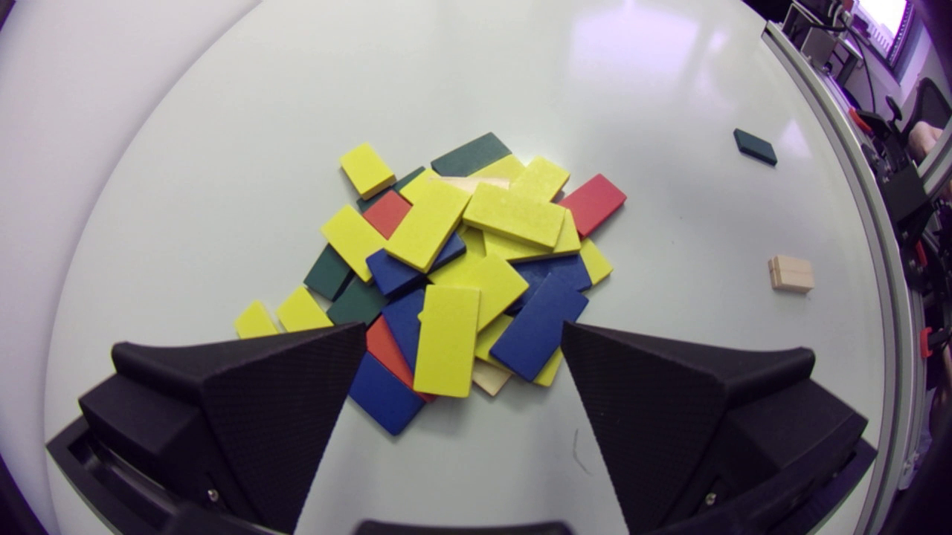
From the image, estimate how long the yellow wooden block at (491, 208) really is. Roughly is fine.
41 mm
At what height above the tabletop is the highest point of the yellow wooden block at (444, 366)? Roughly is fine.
25 mm
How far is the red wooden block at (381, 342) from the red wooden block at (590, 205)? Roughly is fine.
120 mm
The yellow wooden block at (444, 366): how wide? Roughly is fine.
21 mm
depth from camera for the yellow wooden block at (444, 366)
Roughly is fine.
120 mm
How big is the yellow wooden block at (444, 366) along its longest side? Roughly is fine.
42 mm
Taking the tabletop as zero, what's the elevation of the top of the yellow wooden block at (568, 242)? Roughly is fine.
18 mm
